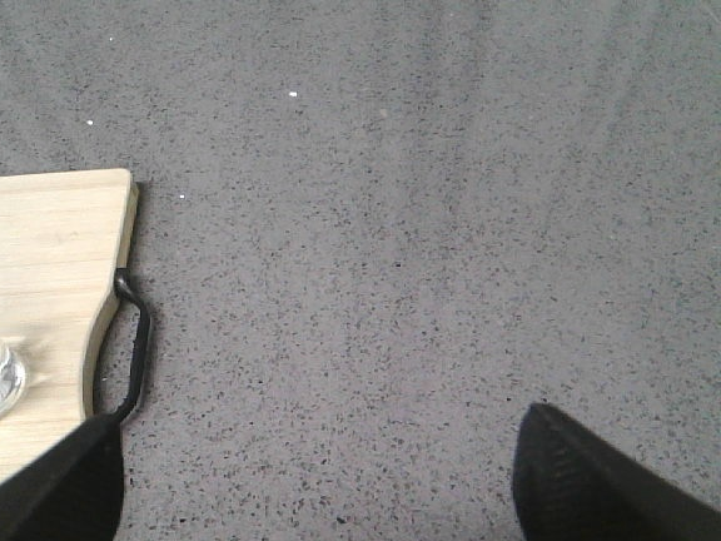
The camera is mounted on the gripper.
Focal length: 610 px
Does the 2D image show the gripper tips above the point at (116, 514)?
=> yes
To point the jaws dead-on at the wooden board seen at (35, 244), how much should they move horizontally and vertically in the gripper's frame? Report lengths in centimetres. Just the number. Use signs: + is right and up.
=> (-16.9, -3.4)
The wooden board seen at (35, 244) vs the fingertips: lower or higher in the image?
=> higher
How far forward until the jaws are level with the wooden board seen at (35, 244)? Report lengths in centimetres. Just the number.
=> 25.6
